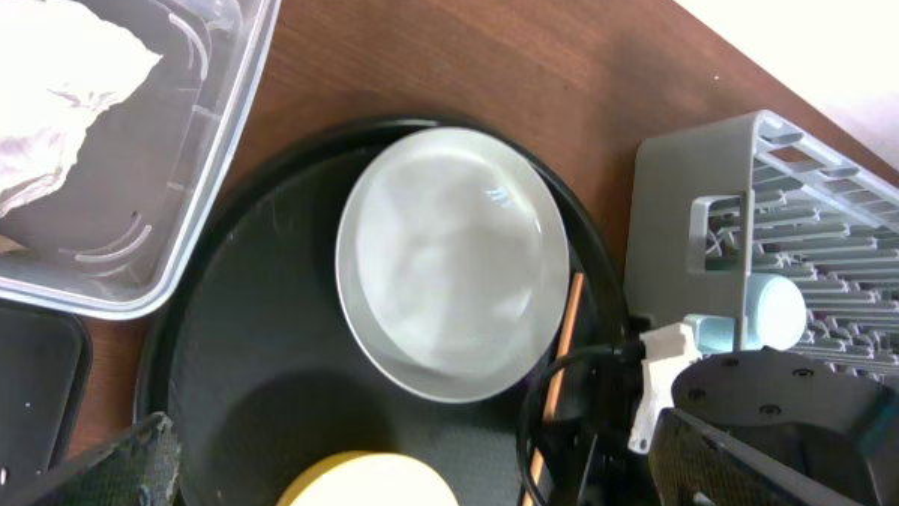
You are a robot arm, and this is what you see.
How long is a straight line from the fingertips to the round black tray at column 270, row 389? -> 220 mm
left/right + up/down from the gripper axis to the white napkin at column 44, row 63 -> 175 mm left, 58 mm up
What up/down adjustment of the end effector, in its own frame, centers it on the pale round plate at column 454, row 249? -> 74 mm down
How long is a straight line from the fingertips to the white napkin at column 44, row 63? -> 251 mm
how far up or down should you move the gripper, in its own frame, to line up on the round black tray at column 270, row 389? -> 124 mm down
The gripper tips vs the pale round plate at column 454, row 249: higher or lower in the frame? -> lower
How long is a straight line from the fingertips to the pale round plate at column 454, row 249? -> 265 mm
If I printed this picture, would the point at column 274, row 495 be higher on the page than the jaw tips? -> no
